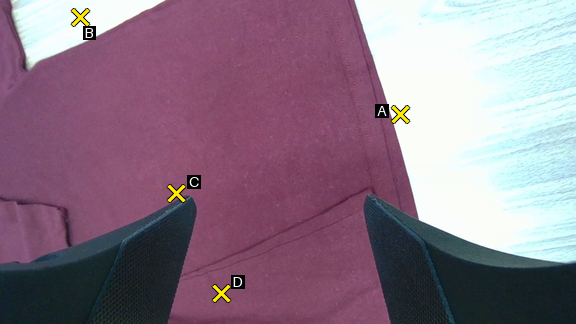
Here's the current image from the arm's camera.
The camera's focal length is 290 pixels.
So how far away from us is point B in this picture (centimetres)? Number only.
31.1

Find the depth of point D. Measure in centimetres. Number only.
29.9

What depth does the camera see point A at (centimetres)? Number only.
24.3

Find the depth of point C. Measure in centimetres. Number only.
30.1

